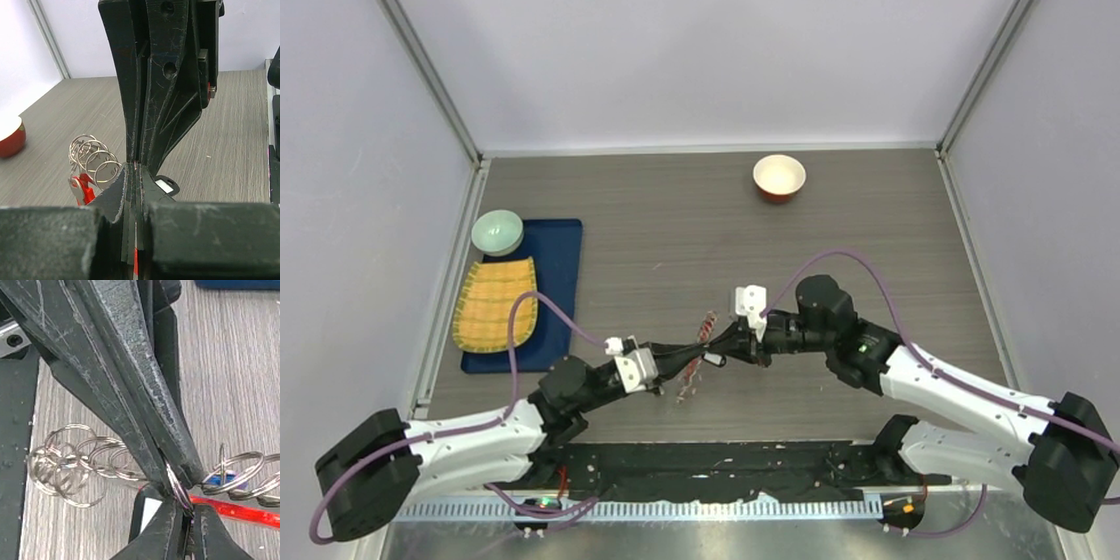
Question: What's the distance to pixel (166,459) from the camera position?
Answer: around 13.7 cm

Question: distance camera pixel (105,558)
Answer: around 31.1 cm

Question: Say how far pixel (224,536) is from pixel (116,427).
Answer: around 4.7 cm

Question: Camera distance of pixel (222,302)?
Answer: around 42.3 cm

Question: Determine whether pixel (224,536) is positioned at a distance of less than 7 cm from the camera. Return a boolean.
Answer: false

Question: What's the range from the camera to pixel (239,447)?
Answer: around 34.9 cm

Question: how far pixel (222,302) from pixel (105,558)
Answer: around 25.6 cm

